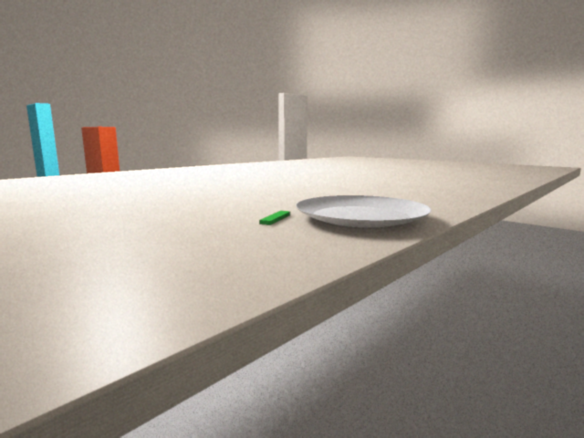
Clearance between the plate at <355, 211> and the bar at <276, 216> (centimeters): 1.4
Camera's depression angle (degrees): 13
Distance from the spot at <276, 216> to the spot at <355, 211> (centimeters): 11.8
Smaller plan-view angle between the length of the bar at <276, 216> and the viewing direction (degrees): 22
